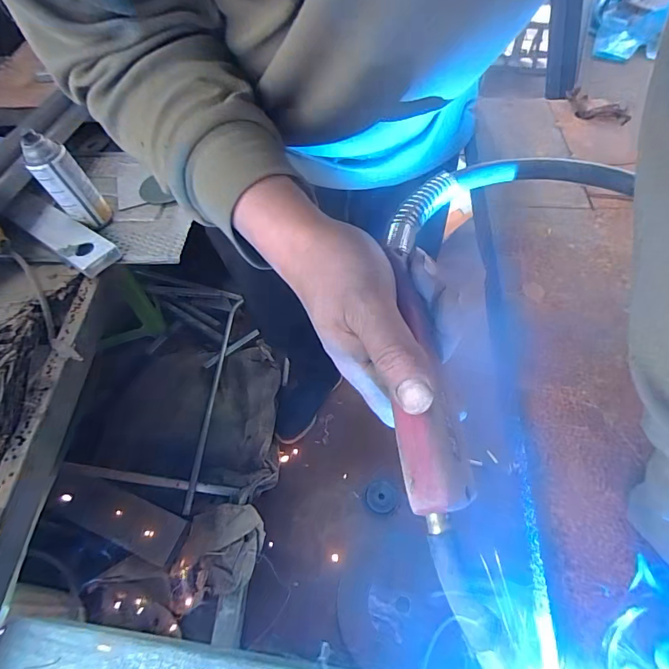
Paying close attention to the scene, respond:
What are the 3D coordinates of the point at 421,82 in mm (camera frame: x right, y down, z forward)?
(62, -179, 294)

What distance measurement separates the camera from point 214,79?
289 millimetres

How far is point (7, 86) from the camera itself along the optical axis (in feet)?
3.41

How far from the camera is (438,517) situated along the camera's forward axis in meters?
0.20

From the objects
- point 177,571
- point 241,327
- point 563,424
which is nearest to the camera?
point 563,424

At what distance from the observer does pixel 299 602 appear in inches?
35.88

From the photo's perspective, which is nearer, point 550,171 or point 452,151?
point 550,171

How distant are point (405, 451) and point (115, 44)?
0.31 metres

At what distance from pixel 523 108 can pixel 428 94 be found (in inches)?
11.11

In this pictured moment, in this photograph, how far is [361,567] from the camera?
955mm

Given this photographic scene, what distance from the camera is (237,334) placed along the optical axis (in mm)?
1270

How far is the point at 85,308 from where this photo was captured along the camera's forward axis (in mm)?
607

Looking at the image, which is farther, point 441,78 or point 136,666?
point 136,666

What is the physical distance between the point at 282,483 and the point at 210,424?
0.798ft

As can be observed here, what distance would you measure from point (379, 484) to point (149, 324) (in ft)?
2.70

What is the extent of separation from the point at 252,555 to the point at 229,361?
52.7 centimetres

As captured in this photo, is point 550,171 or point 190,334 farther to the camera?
point 190,334

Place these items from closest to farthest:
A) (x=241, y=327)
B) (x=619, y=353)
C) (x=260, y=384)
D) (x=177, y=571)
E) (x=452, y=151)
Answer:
(x=619, y=353) → (x=452, y=151) → (x=177, y=571) → (x=260, y=384) → (x=241, y=327)

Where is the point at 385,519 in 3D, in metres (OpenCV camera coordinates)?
(0.124, 0.449, 1.007)

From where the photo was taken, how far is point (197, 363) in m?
1.19

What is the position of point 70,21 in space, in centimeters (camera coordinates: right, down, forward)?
(-16.6, -19.7, 26.1)

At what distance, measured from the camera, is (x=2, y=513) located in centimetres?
44.9

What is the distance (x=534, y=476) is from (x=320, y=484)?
2.854 feet
